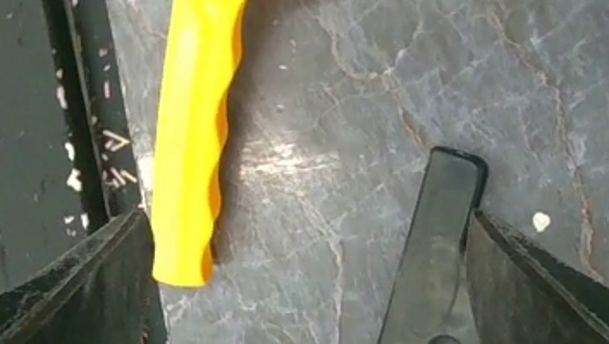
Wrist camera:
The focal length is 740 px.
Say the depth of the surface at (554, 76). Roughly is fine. The camera sees the surface at (554, 76) at a depth of 26 cm.
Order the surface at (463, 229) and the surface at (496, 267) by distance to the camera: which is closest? Comparing how far the surface at (463, 229) and the surface at (496, 267) are from the camera, the nearer is the surface at (496, 267).
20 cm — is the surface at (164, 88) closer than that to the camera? Nope
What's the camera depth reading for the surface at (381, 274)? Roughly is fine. The image puts the surface at (381, 274) at a depth of 29 cm.
